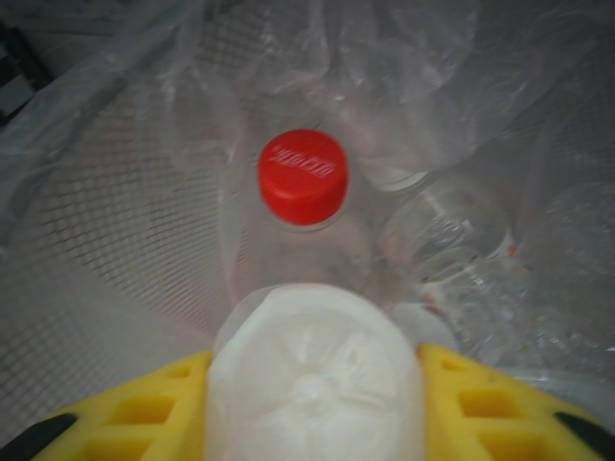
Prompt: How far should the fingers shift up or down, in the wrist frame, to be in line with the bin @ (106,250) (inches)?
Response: up: 0.8

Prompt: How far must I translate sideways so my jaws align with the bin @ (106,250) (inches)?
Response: left: 2.4

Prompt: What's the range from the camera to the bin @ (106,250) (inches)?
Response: 4.4

